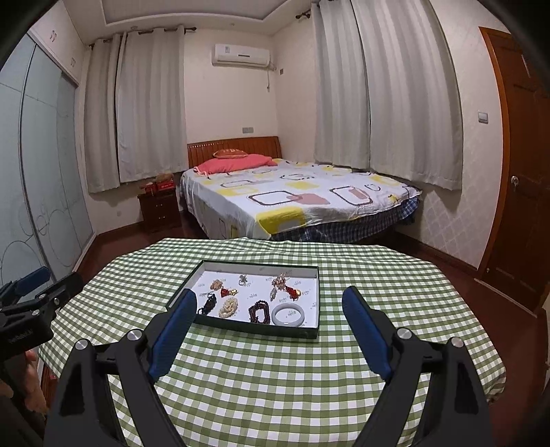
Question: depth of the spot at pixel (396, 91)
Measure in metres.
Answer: 1.171 metres.

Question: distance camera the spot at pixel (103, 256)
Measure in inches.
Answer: 68.4 inches.

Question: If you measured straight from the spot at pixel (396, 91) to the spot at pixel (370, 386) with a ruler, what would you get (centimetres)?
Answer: 191.0 centimetres.

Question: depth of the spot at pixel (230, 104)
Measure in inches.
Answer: 98.5 inches.

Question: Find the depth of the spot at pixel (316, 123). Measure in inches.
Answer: 84.8 inches.

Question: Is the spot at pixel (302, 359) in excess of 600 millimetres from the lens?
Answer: No.

